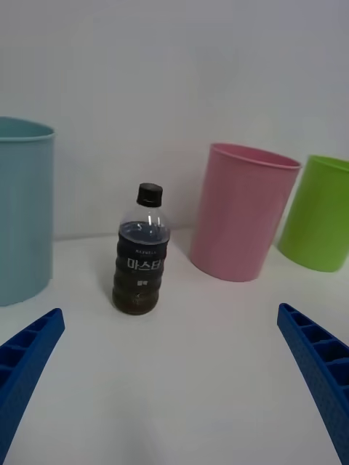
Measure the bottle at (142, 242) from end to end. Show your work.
Actual size ~ 18.6 cm
Edges: (134, 314), (150, 183)
Apparent size = sqrt((150 - 134)**2 + (314 - 183)**2) = 132 px
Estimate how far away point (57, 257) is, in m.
0.508
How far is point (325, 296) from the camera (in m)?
0.538
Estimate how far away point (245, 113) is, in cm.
63.3
